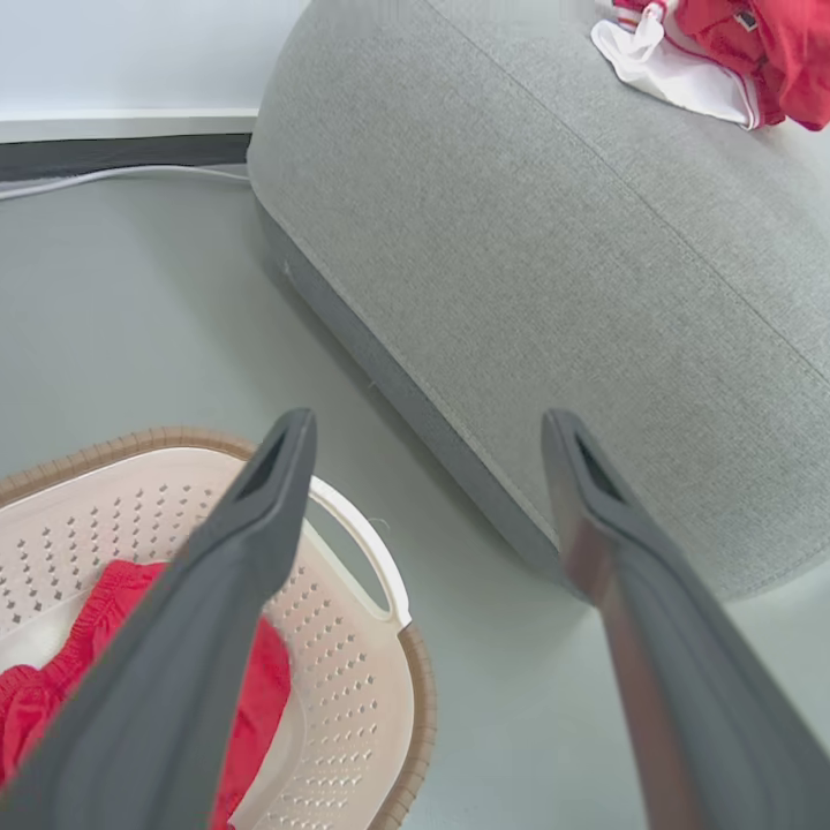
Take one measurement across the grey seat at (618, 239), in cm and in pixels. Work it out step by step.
True size ≈ 29.9 cm
Edges: (406, 418), (745, 133)
Size in pixels = √((745 − 406)² + (418 − 133)²) = 443 px
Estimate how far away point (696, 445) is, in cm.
30.6
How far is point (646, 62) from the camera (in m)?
0.353
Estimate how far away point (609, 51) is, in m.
0.353
